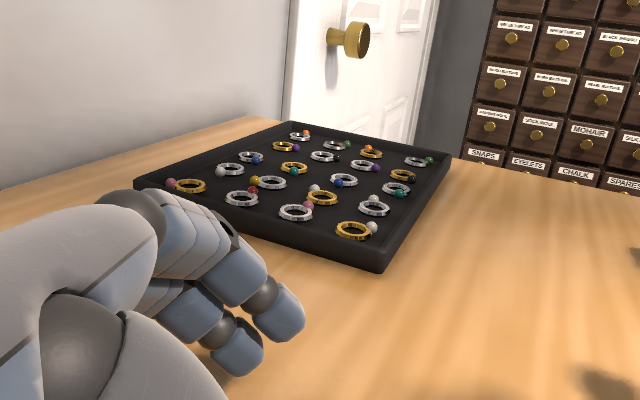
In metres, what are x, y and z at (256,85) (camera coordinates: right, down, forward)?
(-0.080, -0.144, 0.610)

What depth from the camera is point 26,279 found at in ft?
0.214

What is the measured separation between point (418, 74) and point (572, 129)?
1.486 feet

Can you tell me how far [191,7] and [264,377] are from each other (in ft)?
1.258

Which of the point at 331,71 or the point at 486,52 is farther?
the point at 486,52

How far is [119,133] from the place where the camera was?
0.417 metres

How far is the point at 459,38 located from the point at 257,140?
127.0cm

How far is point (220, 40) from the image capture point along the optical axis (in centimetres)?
51.8

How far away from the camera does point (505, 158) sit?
1389 millimetres

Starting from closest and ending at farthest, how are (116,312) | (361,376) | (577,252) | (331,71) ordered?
(116,312), (361,376), (577,252), (331,71)

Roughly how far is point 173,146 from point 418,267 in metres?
0.271

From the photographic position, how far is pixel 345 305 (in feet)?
0.804

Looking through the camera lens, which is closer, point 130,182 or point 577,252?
point 577,252

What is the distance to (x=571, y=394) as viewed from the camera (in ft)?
0.666

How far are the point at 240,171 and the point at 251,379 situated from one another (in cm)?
21.7

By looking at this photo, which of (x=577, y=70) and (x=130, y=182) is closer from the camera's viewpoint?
(x=130, y=182)

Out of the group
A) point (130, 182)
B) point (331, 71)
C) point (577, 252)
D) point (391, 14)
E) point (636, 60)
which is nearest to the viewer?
point (577, 252)

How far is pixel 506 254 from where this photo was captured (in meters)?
0.319

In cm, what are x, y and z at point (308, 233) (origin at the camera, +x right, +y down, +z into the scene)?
(-0.7, 2.0, 28.4)

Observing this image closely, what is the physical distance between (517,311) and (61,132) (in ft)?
1.097

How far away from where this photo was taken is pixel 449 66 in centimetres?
158.0

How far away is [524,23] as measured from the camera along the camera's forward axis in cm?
125.4

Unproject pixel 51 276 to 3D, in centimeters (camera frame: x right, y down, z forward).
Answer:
(-3.8, 1.1, 7.0)
